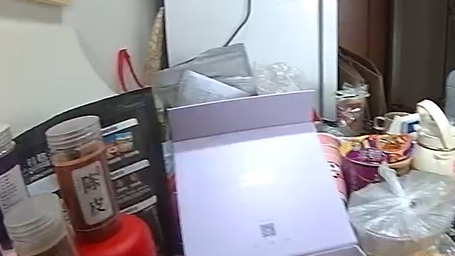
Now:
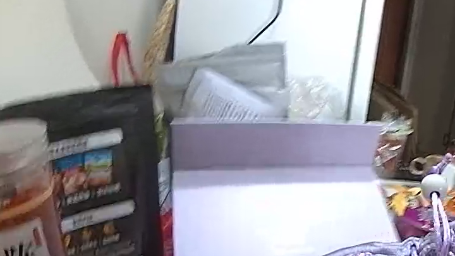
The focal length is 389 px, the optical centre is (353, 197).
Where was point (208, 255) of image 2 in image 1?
[199, 191]
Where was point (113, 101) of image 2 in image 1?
[129, 100]
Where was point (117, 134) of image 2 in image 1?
[134, 120]
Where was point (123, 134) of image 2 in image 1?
[137, 120]
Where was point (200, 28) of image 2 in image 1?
[186, 35]
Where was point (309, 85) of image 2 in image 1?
[275, 69]
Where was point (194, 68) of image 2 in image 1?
[182, 71]
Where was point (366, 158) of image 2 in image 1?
[307, 118]
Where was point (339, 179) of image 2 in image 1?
[287, 133]
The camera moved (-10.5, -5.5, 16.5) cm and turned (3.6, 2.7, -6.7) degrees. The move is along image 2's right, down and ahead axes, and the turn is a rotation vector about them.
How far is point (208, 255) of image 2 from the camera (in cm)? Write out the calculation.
Match in image 1: (199, 191)
Lens distortion: too large to triangulate
Estimated depth ≈ 32.8 cm
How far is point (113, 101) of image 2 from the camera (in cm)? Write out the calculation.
Match in image 1: (129, 100)
Lens distortion: too large to triangulate
Estimated depth ≈ 24.2 cm
